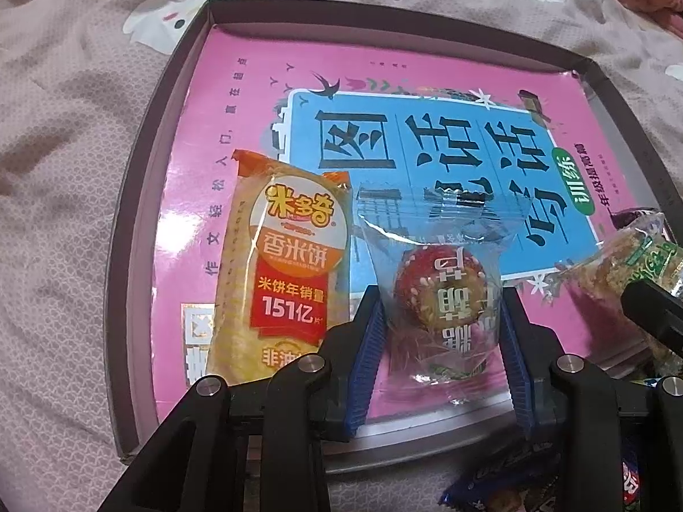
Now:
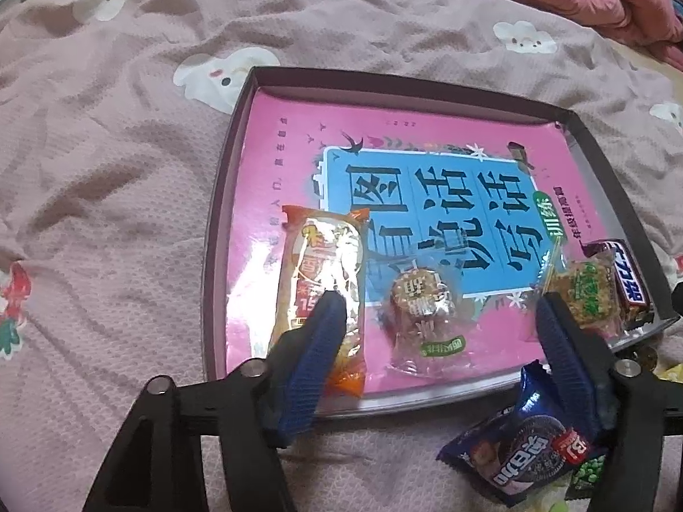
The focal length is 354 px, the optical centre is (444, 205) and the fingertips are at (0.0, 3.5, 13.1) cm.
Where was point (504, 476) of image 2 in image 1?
out of view
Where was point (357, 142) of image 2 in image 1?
[332, 84]
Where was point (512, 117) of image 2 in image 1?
[522, 62]
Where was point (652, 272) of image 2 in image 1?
out of view
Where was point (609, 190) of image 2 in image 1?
[637, 152]
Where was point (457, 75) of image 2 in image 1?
[457, 14]
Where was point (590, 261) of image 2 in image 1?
[639, 233]
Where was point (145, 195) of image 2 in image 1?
[71, 161]
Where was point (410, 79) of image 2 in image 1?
[401, 11]
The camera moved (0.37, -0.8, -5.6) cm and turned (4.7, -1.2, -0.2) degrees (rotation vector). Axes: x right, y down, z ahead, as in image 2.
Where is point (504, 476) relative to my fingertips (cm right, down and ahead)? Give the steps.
Match in image 1: out of view, so can't triangulate
Depth by eye ≈ 13.0 cm
Right of the camera ≈ 2.8 cm
Down from the camera ≈ 12.9 cm
Offset = (right, down, depth) − fingertips = (2.8, 12.9, 13.0) − (0.0, 3.5, 13.1) = (2.8, 9.4, -0.1) cm
Between the fingers? no
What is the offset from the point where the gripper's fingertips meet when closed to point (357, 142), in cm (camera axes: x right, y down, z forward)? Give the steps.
Match in image 1: (332, 84)
Lens distortion: too large to triangulate
Depth by eye ≈ 24.7 cm
Right of the camera ≈ -6.3 cm
Down from the camera ≈ -4.6 cm
Offset = (right, down, depth) − fingertips = (-6.3, -4.6, 24.7) − (0.0, 3.5, 13.1) = (-6.3, -8.1, 11.6) cm
Between the fingers? no
